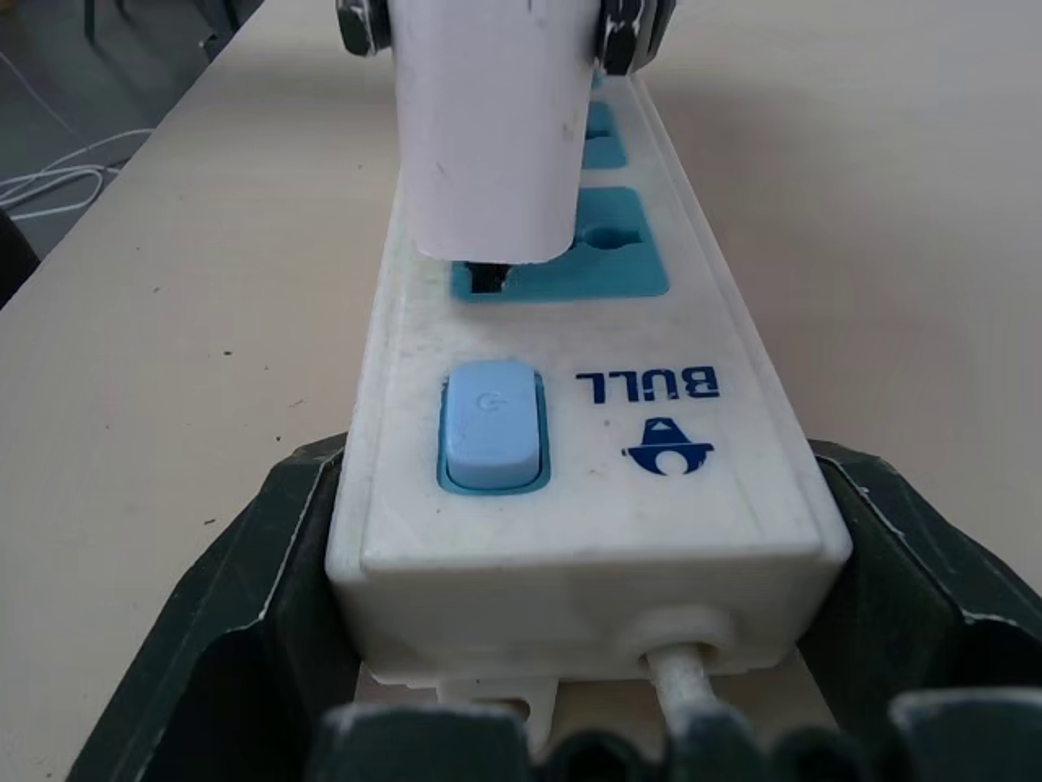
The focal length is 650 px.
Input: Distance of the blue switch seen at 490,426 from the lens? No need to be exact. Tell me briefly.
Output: Roughly 7 centimeters from the viewpoint.
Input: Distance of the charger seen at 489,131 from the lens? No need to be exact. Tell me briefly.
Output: Roughly 7 centimeters from the viewpoint.
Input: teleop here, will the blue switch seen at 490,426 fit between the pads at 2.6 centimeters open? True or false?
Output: true
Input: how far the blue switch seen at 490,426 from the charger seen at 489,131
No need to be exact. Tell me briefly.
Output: 3 centimeters
